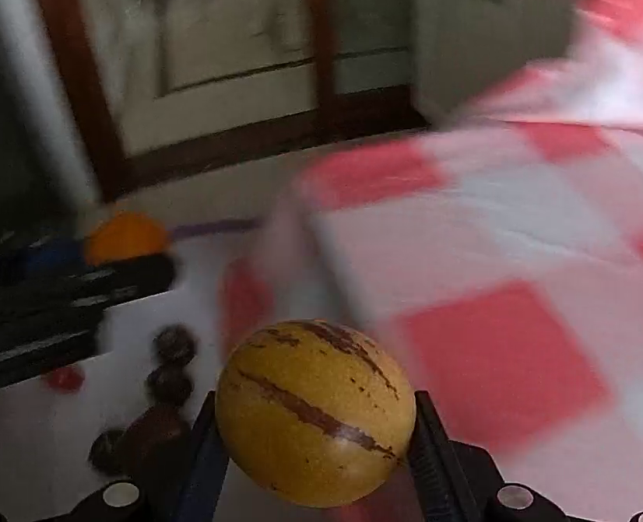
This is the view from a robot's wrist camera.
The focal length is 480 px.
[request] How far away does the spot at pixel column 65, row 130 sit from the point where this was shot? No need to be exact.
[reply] approximately 50 in
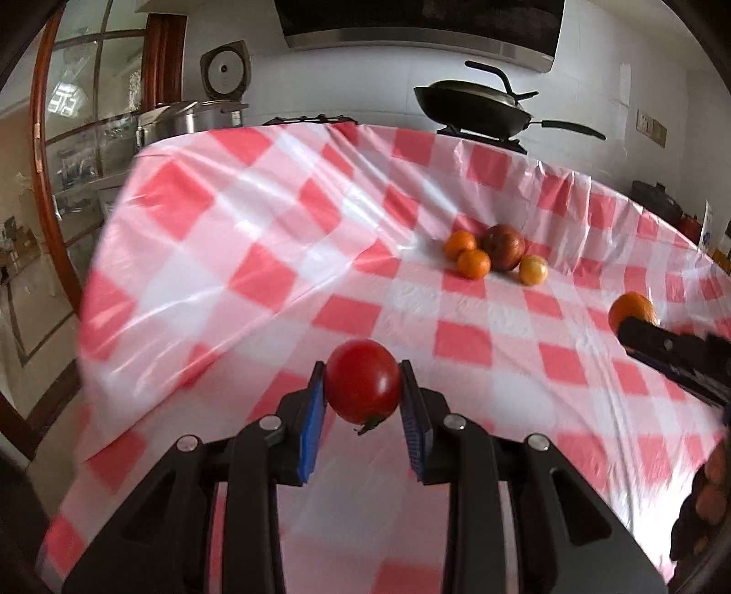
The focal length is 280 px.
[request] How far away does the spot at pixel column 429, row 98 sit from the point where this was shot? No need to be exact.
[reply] approximately 20 in
